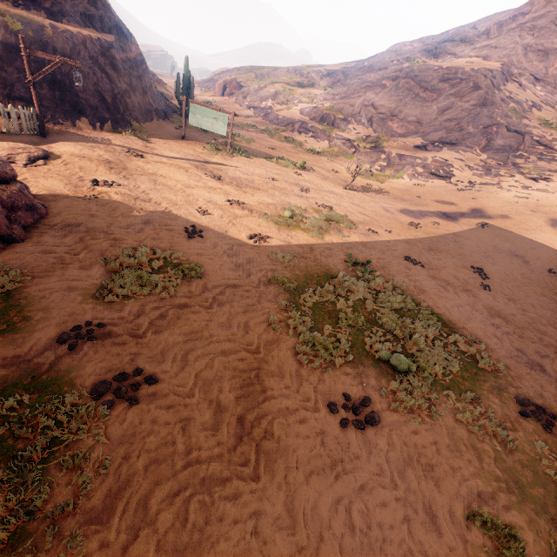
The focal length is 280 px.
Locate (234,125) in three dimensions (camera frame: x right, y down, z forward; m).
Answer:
(-4.23, -14.69, 26.78)

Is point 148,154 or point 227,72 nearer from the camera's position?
point 148,154

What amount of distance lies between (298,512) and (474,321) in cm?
739

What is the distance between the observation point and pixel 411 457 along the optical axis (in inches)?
169

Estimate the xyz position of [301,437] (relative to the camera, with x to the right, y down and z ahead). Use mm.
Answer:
(335, 2308, 4047)

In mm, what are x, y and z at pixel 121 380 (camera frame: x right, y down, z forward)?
(-2239, 1457, 3969)

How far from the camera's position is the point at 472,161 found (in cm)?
2238

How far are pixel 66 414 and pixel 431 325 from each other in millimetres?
7604

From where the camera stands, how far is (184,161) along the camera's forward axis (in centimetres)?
1338

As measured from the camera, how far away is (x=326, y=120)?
31.0 metres

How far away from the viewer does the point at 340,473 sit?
3.82 m

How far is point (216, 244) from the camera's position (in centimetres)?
776

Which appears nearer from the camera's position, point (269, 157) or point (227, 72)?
point (269, 157)

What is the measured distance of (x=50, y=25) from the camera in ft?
42.3

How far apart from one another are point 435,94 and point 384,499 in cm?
3631

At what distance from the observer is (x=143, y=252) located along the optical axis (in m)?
6.35

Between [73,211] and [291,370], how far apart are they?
277 inches

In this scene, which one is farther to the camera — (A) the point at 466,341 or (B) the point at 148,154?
(B) the point at 148,154

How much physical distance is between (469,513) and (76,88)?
19459 mm

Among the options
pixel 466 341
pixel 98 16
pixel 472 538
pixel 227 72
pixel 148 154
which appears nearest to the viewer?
pixel 472 538

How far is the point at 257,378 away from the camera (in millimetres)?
4656

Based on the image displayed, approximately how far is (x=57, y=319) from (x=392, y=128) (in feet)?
113

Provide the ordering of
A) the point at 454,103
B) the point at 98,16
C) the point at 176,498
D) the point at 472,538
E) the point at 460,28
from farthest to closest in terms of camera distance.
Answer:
1. the point at 460,28
2. the point at 454,103
3. the point at 98,16
4. the point at 472,538
5. the point at 176,498
